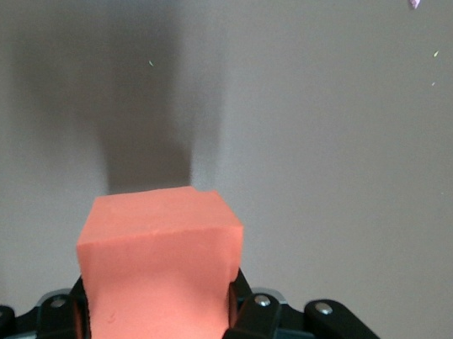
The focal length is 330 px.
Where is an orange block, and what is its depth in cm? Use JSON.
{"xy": [159, 251], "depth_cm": 12.0}
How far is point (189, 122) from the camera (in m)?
0.239
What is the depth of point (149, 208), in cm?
14.8
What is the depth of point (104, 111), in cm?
23.0
